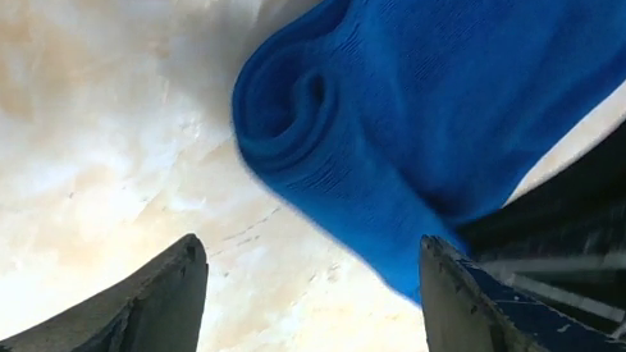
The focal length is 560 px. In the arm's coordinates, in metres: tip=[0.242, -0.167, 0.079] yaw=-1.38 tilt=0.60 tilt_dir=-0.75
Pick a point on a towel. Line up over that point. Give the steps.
Towel: at (409, 95)
Going straight down, the gripper lands at: (217, 144)
Gap right in the picture ~ 0.079 m
Gap up in the picture ~ 0.008 m
Picture right, in the arm's axes = (cos(yaw), sin(yaw)) = (cos(-1.38), sin(-1.38)) = (0.190, -0.982)
Picture up, in the arm's axes = (-sin(yaw), cos(yaw)) = (0.982, 0.190)
Move = gap right * picture right + gap up * picture up = 0.079 * (0.190, -0.982) + 0.008 * (0.982, 0.190) = (0.023, -0.076) m
New position = tip + move = (0.242, -0.167) + (0.023, -0.076) = (0.265, -0.243) m
Length of the move = sqrt(0.023**2 + (-0.076)**2) = 0.079 m
Lined up before the move (within 0.02 m)? 0.079 >= 0.02, so no
